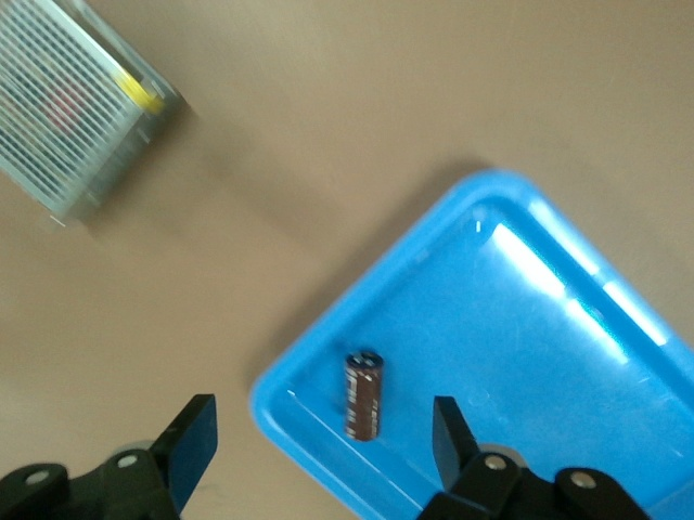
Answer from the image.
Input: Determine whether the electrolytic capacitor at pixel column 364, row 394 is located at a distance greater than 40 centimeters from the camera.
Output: no
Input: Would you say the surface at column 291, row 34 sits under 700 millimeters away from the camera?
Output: yes
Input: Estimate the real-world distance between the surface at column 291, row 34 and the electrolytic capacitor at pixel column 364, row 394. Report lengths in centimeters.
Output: about 25.2 centimeters
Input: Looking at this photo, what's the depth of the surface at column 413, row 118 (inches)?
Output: about 11.2 inches
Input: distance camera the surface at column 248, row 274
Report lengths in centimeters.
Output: about 32.1 centimeters
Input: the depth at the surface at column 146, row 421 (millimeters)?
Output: about 362 millimeters
